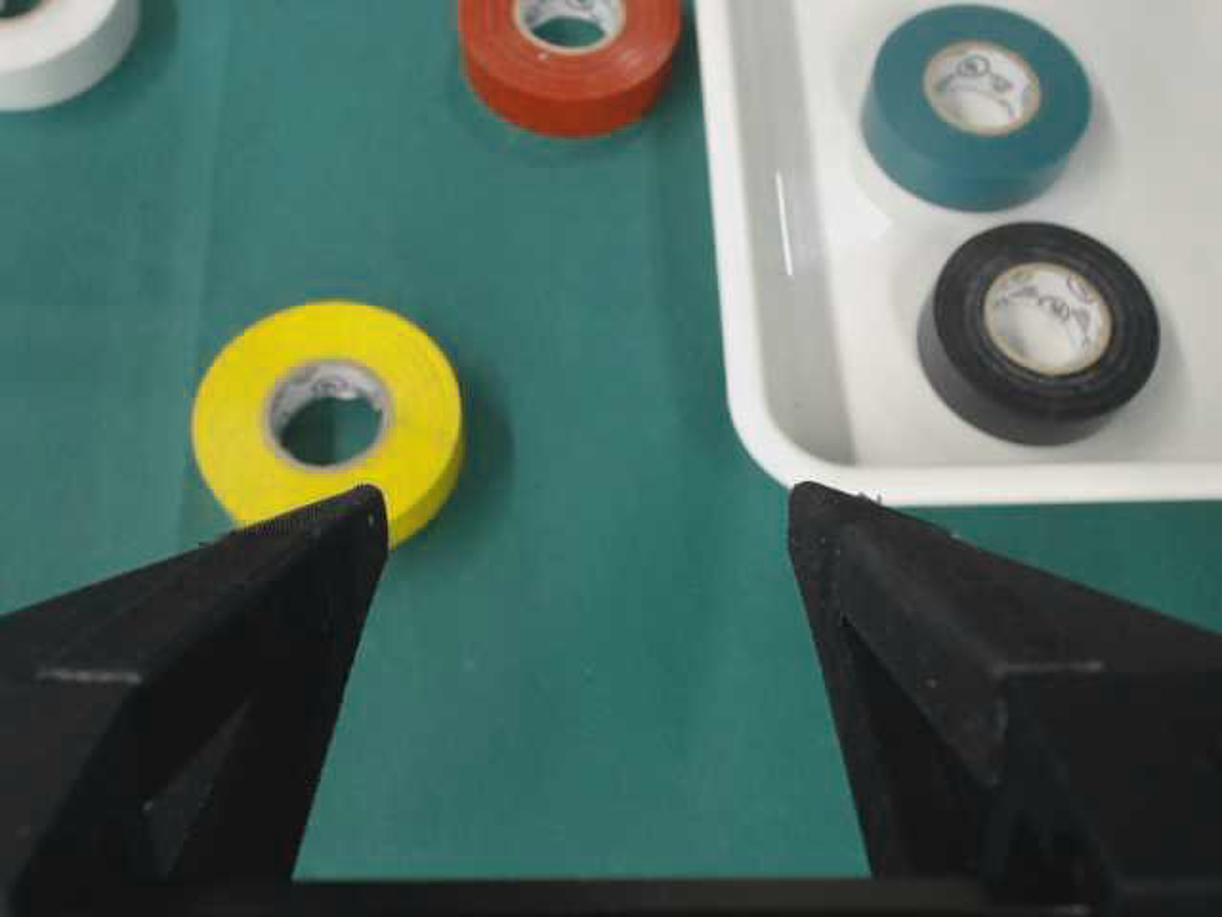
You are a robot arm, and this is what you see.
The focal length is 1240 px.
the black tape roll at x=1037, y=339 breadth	6.3 centimeters
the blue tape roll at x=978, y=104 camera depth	39.7 centimeters
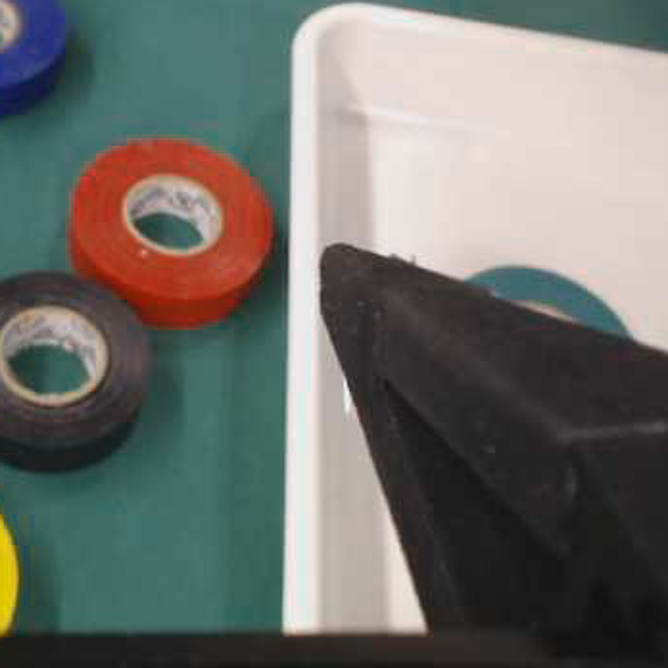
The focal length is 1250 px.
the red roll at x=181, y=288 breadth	7.3 centimeters
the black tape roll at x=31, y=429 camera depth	37.8 centimeters
